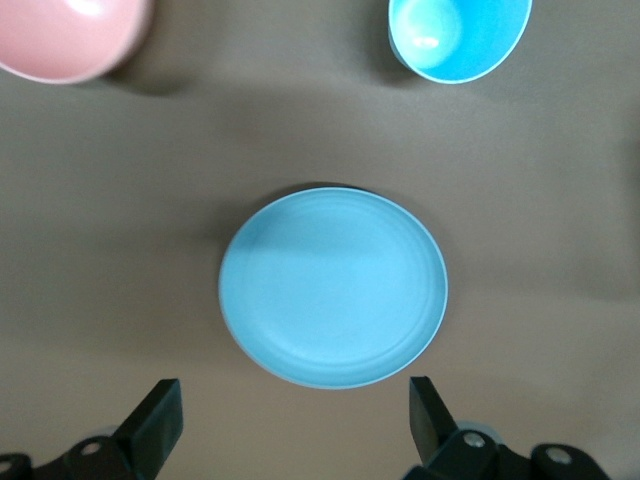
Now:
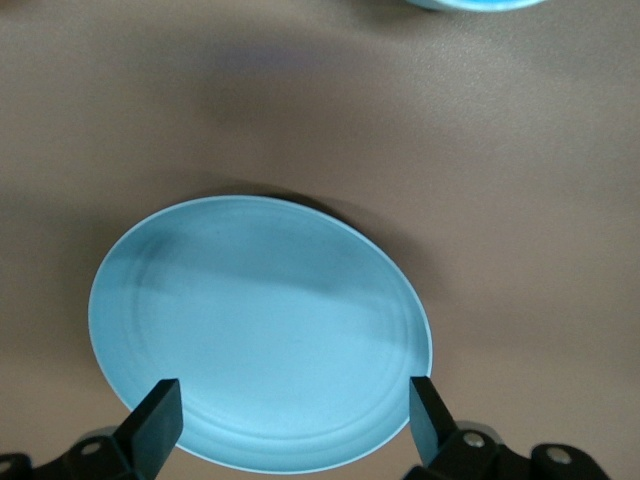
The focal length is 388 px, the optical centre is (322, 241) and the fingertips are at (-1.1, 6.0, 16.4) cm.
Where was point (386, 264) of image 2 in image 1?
[413, 225]
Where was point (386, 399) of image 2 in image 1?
[418, 324]
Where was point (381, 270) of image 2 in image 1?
[409, 230]
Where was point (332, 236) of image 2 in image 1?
[376, 211]
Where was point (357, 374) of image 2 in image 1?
[397, 308]
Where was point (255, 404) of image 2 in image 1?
[328, 341]
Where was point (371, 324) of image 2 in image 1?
[405, 270]
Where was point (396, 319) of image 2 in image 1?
[421, 264]
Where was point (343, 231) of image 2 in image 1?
[384, 206]
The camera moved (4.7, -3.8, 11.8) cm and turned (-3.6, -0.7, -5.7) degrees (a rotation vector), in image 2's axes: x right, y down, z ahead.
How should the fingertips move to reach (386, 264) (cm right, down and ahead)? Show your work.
Match in image 1: (413, 225)
Lens distortion: small
Without the rotation = (413, 225) rotated by (3.6, 0.7, 5.7) degrees = (421, 210)
Disparity in y = 210 - 264 = -54 px
Pixels from centre = 210 - 241 = -31 px
Depth = (focal length * move down - pixels from centre * move ahead) / disparity = (388 * (-3.8) - (-31) * 11.8) / (-54) = (-1474.4 - (-365.8)) / (-54) = -1108.6 / (-54) = 20.5 cm
Right of the camera = (x - centre x) * depth / focal length = (386 - 322) * 20.5 / 388 = 3.4 cm
Down from the camera = (y - centre y) * depth / focal length = (264 - 241) * 20.5 / 388 = 1.2 cm
From the fingertips = (right, down, depth) - fingertips = (3.4, 1.2, 20.5) - (-1.1, 6.0, 16.4) = (4.5, -4.8, 4.1) cm
Between the fingers? no
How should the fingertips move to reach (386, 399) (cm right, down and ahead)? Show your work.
Match in image 1: (418, 324)
Lens distortion: small
Without the rotation = (418, 324) rotated by (3.6, 0.7, 5.7) degrees = (414, 308)
Disparity in y = 308 - 399 = -91 px
Pixels from centre = 308 - 241 = 67 px
Depth = (focal length * move down - pixels from centre * move ahead) / disparity = (388 * (-3.8) - 67 * 11.8) / (-91) = (-1474.4 - 790.6) / (-91) = -2265 / (-91) = 24.9 cm
Right of the camera = (x - centre x) * depth / focal length = (386 - 322) * 24.9 / 388 = 4.1 cm
Down from the camera = (y - centre y) * depth / focal length = (399 - 241) * 24.9 / 388 = 10.1 cm
From the fingertips = (right, down, depth) - fingertips = (4.1, 10.1, 24.9) - (-1.1, 6.0, 16.4) = (5.2, 4.1, 8.5) cm
Between the fingers? no
